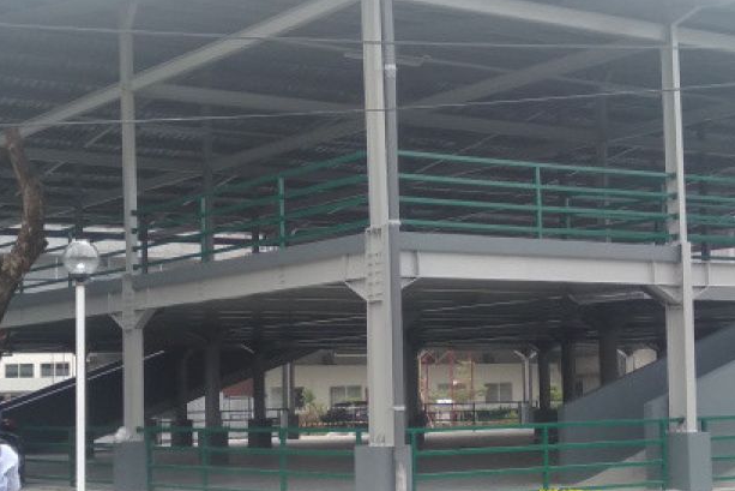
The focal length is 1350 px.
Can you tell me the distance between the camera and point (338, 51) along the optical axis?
19120mm

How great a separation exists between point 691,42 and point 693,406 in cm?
484

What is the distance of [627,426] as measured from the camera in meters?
19.1

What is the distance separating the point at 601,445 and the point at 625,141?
33.4 feet

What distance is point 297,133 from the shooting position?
2324 centimetres

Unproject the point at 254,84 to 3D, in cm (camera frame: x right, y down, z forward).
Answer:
(-177, -252, 2140)

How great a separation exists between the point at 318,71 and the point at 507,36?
3.28 meters

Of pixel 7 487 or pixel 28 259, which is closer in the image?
pixel 7 487

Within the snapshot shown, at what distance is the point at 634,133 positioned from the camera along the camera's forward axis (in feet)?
75.6

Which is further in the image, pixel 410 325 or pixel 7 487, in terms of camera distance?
pixel 410 325

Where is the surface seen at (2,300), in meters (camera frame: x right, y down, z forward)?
(-4.64, 0.70, 17.23)

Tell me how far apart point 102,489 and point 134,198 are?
468 centimetres

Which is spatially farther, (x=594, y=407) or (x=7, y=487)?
(x=594, y=407)

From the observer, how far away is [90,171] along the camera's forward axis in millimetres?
27520

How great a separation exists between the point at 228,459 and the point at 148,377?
3.13 meters

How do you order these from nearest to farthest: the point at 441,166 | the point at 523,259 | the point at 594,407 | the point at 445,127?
the point at 523,259 < the point at 594,407 < the point at 445,127 < the point at 441,166

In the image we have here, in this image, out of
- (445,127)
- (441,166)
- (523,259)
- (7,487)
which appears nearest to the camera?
(7,487)

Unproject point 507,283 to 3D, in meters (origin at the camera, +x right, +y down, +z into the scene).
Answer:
(1.84, 0.50, 17.69)

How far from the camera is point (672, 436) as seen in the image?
17.0 m

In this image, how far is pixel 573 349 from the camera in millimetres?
31289

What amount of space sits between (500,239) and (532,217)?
43.7 ft

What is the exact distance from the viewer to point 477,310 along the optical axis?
23123mm

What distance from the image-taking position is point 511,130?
75.1 ft
